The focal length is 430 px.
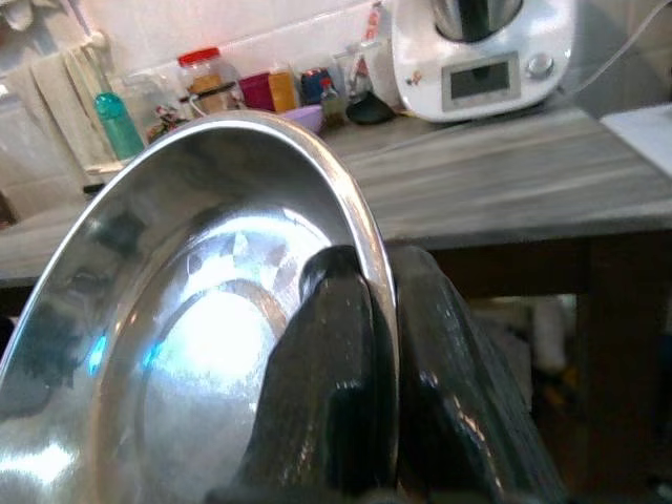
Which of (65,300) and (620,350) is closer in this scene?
(65,300)

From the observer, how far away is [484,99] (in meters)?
0.658

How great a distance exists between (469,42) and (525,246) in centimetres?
47.8

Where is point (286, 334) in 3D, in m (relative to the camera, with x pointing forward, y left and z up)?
(0.071, 0.008, -0.015)

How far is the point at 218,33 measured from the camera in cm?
103.8

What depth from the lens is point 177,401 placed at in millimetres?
152

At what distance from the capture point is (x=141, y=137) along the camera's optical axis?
3.414 ft

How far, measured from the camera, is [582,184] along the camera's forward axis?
388 mm

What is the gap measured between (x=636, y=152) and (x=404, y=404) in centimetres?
49.1

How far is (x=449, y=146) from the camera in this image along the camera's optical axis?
60.6cm

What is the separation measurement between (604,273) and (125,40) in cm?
122.7

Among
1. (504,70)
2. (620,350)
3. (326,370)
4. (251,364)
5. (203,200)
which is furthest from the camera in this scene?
(504,70)

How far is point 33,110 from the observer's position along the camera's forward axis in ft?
4.009

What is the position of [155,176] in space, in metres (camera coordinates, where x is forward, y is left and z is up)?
(0.154, 0.065, 0.025)

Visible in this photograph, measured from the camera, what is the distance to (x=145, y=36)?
3.593 ft

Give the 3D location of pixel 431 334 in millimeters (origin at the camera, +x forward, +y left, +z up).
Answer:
(67, -15, -14)

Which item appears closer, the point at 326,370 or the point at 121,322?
the point at 326,370

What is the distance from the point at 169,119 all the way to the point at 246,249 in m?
1.003

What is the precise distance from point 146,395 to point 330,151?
123 millimetres

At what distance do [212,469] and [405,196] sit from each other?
1.228 feet

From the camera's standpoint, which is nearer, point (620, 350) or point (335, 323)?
point (335, 323)

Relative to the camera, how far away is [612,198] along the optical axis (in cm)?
35.0

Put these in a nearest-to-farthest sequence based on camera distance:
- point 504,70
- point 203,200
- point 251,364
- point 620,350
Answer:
1. point 251,364
2. point 203,200
3. point 620,350
4. point 504,70
